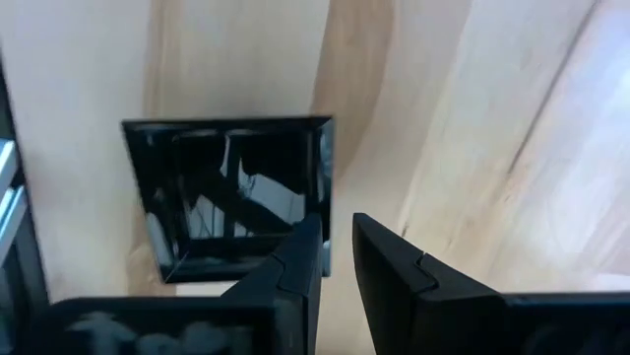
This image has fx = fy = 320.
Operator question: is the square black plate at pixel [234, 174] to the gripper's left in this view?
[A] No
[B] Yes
[B]
